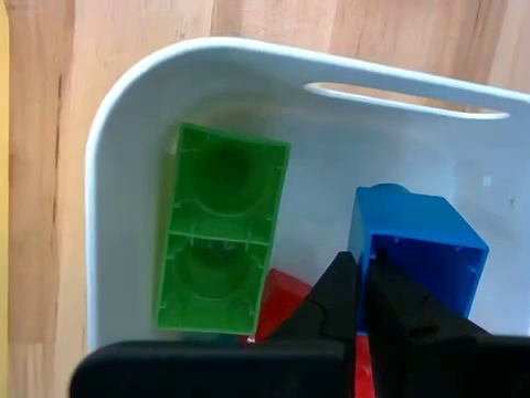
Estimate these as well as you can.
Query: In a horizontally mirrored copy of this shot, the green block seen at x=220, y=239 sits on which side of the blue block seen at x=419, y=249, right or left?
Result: right
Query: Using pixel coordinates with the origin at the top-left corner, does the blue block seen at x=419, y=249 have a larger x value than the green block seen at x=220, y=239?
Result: yes
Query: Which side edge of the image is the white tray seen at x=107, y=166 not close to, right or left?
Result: right
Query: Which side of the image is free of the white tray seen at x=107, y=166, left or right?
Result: right
